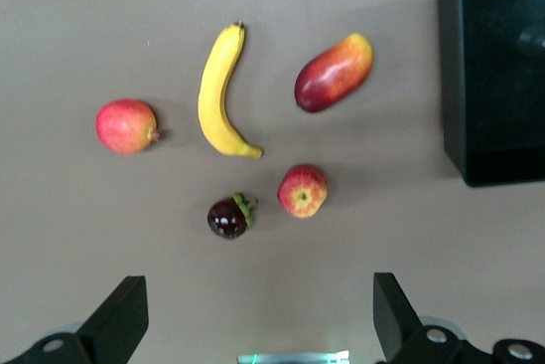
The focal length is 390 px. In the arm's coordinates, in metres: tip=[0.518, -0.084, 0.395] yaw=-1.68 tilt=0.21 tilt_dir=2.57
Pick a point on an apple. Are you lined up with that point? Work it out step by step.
Apple: pixel (303, 190)
Where the gripper would land: (304, 110)
Offset right in the picture ≈ -0.001 m
Offset up in the picture ≈ -0.107 m
Picture right, in the arm's axes = (cos(yaw), sin(yaw)) = (cos(-1.68), sin(-1.68)) = (-0.109, -0.994)
Picture up, in the arm's axes = (-sin(yaw), cos(yaw)) = (0.994, -0.109)
Move = offset right × picture right + offset up × picture up = -0.001 × (-0.109, -0.994) + (-0.107) × (0.994, -0.109) = (-0.106, 0.013) m
Target = tip + move = (0.518, -0.084) + (-0.106, 0.013) = (0.412, -0.071) m
Length of the move = √((-0.106)² + 0.013²) = 0.107 m
Lined up (within 0.02 m)? 0.107 ≥ 0.02, so no
